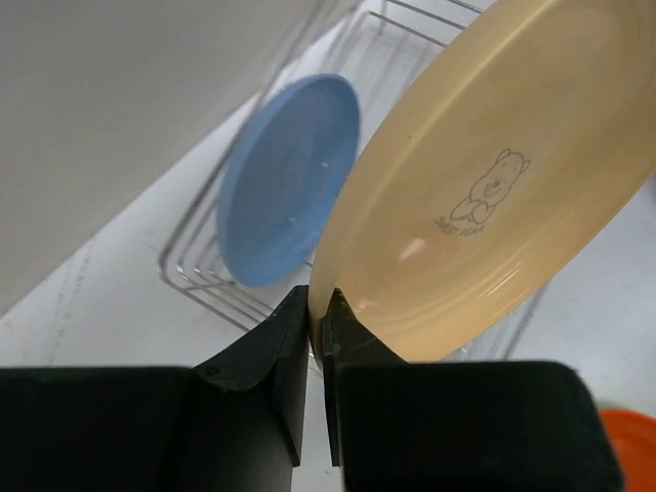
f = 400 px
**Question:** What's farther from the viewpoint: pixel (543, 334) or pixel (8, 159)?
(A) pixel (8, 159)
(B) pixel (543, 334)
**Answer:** (B)

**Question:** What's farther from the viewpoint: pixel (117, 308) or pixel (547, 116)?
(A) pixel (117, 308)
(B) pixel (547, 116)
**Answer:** (A)

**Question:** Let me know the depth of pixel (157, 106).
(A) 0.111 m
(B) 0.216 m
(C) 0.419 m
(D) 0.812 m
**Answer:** (C)

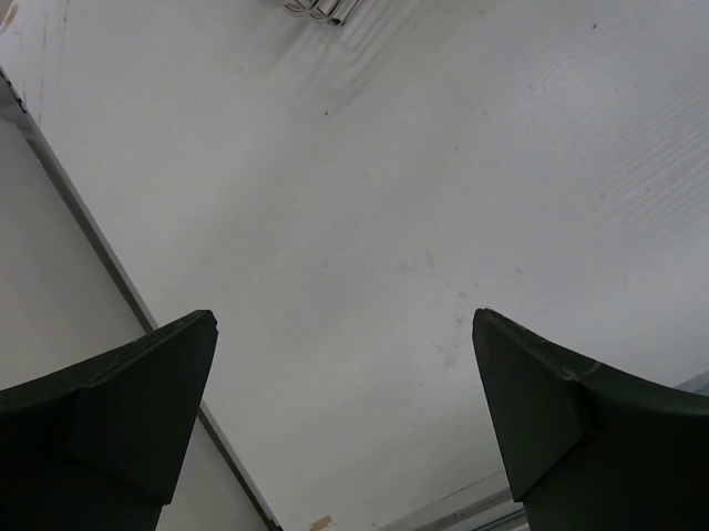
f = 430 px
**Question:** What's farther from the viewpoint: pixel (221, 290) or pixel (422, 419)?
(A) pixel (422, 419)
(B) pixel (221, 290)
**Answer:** (B)

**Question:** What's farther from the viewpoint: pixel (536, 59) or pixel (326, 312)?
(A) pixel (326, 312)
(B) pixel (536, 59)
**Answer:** (A)

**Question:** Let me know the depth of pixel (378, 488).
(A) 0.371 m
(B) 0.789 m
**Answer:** (A)

